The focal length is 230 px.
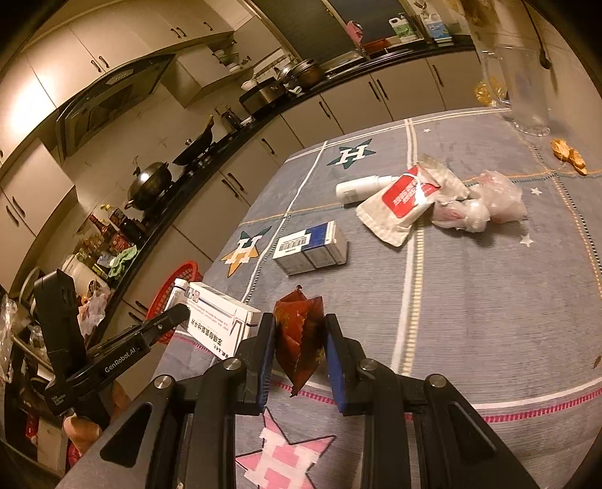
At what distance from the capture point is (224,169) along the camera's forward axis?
1.106 metres

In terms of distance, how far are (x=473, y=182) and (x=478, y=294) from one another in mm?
148

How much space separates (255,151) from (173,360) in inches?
50.36

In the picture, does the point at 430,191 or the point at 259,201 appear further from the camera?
the point at 259,201

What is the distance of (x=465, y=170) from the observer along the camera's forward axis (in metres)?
0.221

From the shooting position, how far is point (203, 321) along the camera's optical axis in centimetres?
20.4

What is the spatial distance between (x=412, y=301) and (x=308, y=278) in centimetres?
12.2

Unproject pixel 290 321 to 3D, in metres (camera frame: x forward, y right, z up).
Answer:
(0.111, -0.003, -0.030)

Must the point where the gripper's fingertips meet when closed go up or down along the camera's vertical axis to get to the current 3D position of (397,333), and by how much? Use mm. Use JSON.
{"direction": "down", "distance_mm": 22}

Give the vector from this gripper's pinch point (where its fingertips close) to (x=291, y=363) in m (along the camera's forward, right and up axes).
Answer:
(-0.025, -0.004, -0.014)

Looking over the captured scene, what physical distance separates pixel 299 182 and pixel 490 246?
0.363 meters

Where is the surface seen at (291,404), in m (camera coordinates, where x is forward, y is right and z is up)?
(0.171, -0.004, -0.125)

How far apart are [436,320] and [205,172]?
114.3cm

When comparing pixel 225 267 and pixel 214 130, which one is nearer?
pixel 225 267

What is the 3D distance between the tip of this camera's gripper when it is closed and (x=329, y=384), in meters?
0.080

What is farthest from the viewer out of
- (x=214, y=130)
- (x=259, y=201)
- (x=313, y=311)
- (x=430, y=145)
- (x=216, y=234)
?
(x=214, y=130)

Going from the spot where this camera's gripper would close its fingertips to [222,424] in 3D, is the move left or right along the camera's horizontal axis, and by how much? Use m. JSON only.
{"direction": "left", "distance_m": 0.021}

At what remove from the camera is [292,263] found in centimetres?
26.1

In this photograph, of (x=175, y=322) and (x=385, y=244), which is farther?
(x=385, y=244)

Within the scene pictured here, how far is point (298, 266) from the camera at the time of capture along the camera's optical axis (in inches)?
10.35

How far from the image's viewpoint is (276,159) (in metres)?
1.407

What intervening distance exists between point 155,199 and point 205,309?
116.6 cm

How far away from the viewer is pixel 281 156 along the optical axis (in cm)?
144.8

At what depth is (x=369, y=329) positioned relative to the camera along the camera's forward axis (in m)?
0.183

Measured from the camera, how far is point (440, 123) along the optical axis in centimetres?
31.4

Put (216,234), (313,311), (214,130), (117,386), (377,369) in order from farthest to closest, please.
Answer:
(214,130), (216,234), (117,386), (313,311), (377,369)

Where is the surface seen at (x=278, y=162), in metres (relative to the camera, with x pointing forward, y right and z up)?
(1.427, -0.120, 0.642)
